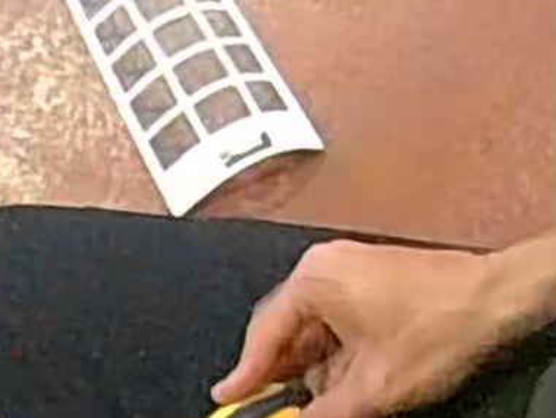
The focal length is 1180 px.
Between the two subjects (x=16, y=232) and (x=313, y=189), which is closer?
(x=16, y=232)

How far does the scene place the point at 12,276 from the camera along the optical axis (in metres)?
0.675

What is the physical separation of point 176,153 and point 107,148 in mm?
63

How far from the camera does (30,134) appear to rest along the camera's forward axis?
969 millimetres

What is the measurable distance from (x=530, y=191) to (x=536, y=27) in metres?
0.154

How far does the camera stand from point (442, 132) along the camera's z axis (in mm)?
959

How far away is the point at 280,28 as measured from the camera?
3.277 ft

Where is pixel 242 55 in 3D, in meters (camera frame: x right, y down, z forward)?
(-0.029, -0.127, 0.962)

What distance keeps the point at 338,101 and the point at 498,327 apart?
0.502 m

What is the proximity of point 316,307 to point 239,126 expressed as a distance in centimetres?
44.3

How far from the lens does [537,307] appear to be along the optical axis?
0.485 m

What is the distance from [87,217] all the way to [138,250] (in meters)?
0.043

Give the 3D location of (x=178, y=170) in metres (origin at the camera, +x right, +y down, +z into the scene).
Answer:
(-0.079, -0.030, 0.934)

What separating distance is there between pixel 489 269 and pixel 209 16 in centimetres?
53.4

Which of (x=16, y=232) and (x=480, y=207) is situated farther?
(x=480, y=207)

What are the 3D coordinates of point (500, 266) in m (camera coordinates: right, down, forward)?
(0.092, 0.023, 0.494)

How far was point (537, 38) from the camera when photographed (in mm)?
990

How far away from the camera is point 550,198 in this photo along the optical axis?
92.7cm

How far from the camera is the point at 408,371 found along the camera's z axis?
493 millimetres

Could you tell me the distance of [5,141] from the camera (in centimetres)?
96.7
